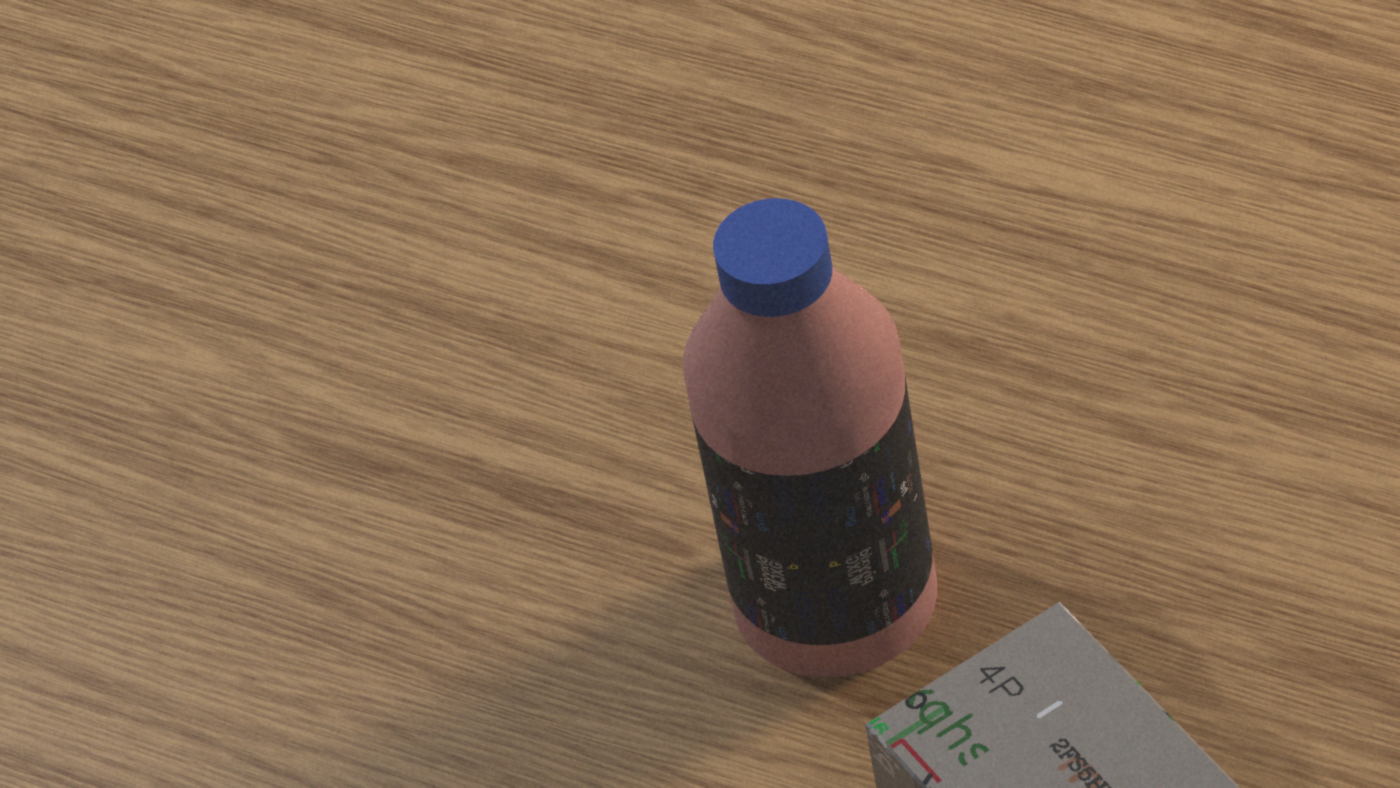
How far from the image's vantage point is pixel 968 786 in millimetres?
1212

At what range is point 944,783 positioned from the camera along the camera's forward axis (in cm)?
121.4

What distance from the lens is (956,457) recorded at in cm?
138.7

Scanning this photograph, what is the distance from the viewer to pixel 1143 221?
4.710 feet

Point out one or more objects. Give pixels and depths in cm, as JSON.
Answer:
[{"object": "bottle", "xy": [808, 450], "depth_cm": 126.6}]

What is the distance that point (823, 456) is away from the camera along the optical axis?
4.162 feet

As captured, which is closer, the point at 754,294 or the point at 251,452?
the point at 754,294

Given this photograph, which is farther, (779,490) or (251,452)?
(251,452)

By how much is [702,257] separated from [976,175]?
0.087 m

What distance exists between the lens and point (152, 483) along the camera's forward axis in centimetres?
142.1

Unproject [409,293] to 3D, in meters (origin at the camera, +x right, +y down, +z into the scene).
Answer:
(-0.088, -0.031, 1.457)

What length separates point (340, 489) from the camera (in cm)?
141.0

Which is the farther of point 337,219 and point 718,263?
point 337,219

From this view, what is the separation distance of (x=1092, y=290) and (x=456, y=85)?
224mm

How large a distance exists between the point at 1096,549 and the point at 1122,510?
0.016 metres

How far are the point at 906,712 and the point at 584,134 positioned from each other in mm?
320

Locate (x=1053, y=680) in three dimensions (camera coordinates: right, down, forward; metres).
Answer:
(0.091, 0.074, 1.230)

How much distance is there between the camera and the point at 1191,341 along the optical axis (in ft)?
4.603
